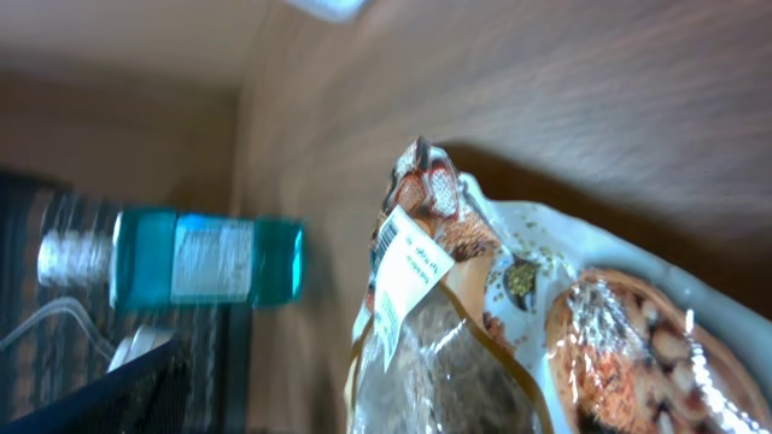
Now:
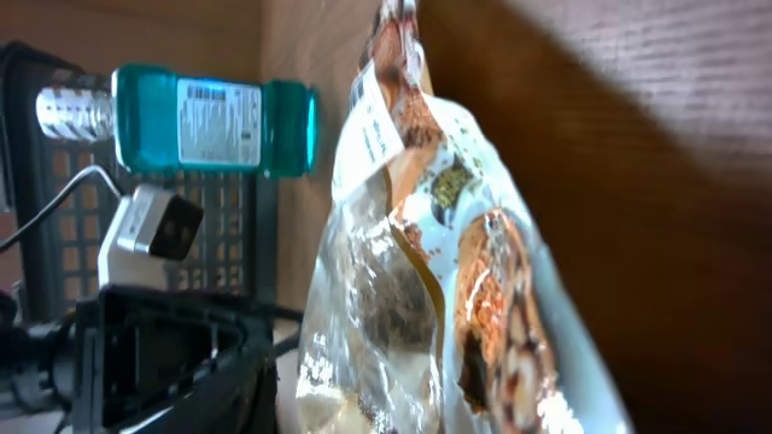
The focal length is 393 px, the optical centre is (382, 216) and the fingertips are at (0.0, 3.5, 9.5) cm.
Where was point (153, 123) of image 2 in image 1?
[148, 260]
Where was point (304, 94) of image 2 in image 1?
[292, 227]
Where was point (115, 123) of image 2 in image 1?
[113, 263]
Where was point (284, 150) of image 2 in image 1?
[273, 278]
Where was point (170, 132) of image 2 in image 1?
[165, 268]
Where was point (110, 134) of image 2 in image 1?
[106, 273]
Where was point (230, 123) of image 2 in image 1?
[224, 257]
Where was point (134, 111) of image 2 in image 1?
[132, 250]
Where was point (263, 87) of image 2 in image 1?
[256, 222]
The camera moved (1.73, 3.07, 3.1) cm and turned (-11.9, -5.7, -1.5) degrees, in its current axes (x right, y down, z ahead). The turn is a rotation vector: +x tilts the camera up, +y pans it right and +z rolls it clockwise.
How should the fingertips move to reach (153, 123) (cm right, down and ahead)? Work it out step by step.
Same point in image 1: (148, 260)
Lens distortion: small
Corrected for the turn = (148, 260) rotated by (11.9, 5.7, 1.5) degrees = (198, 173)
Parallax in y = 173 - 123 = 50 px
Pixels from centre = 173 - 216 = -43 px
Depth = (focal length * move down - pixels from centre * move ahead) / parallax = (393 * 3.07 - (-43) * 3.1) / 50 = (1206.51 - (-133.3)) / 50 = 1339.81 / 50 = 26.8 cm
Right of the camera: about -15.8 cm
Down from the camera: about -6.4 cm
From the fingertips = (right, down, depth) - fingertips = (-15.8, -6.4, 26.8) - (0.0, 3.5, 9.5) = (-15.8, -9.9, 17.3) cm
Would the fingertips close on that exact spot? no
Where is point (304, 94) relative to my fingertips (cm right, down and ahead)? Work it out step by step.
Same point in image 1: (292, 227)
Lens distortion: small
Corrected for the turn = (292, 227) rotated by (11.9, 5.7, 1.5) degrees = (332, 143)
Parallax in y = 143 - 94 = 49 px
Pixels from centre = 143 - 216 = -73 px
Depth = (focal length * move down - pixels from centre * move ahead) / parallax = (393 * 3.07 - (-73) * 3.1) / 49 = (1206.51 - (-226.3)) / 49 = 1432.81 / 49 = 29.2 cm
Right of the camera = (x - centre x) * depth / focal length = (304 - 382) * 29.2 / 393 = -5.8 cm
Down from the camera = (y - centre y) * depth / focal length = (94 - 216) * 29.2 / 393 = -9.1 cm
From the fingertips = (right, down, depth) - fingertips = (-5.8, -9.1, 29.2) - (0.0, 3.5, 9.5) = (-5.8, -12.6, 19.7) cm
Would the fingertips close on that exact spot? no
